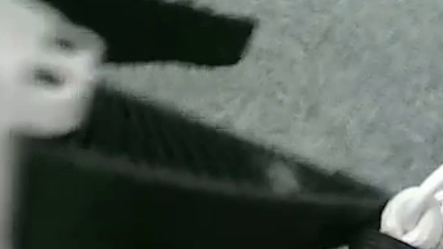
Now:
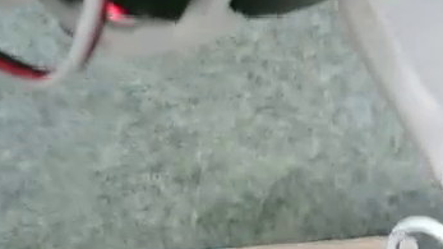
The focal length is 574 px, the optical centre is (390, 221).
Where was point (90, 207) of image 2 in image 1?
out of view
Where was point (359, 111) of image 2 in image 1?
hidden
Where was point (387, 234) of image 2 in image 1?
out of view
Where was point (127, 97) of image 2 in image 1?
hidden
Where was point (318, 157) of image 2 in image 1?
hidden
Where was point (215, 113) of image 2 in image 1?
hidden
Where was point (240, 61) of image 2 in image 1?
hidden
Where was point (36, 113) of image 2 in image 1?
out of view
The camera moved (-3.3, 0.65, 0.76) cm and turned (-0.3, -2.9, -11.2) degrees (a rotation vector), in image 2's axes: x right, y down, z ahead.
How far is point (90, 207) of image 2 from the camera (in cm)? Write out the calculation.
In image 1: out of view, so can't triangulate
Estimated depth ≈ 22.0 cm
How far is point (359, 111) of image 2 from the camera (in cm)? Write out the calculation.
In image 1: hidden, so can't triangulate
Estimated depth ≈ 27.5 cm
